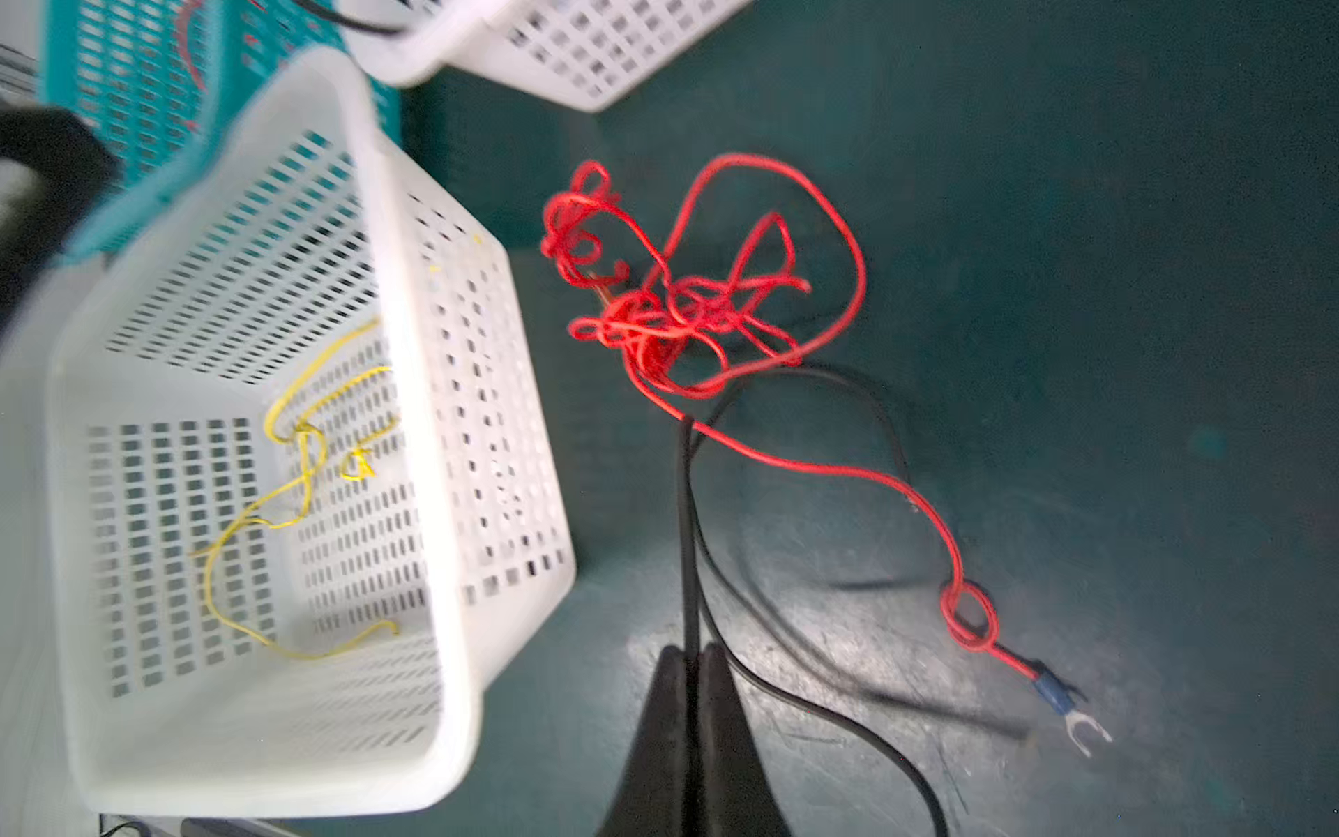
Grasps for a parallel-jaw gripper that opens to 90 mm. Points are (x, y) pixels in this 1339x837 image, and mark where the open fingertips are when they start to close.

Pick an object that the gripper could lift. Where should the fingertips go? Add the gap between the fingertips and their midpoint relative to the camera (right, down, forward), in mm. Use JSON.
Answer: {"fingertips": [[615, 290], [739, 384]], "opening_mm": 70, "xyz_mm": [-8, -27, 191]}

